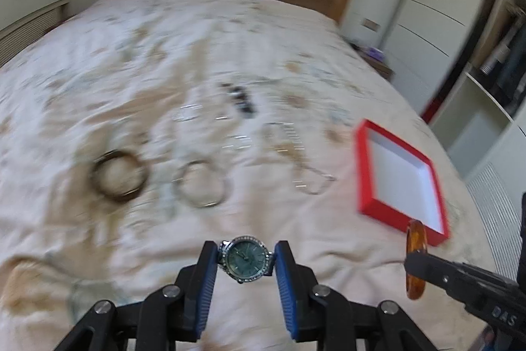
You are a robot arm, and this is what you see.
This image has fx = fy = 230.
1. Suppose the open red box seen at 401,178 gets bumped leftward in the photo. Does that move it toward the centre?
yes
2. If the gripper is at the image centre, which way, right or left, must it move in the image to reach the open red box seen at 401,178?
right
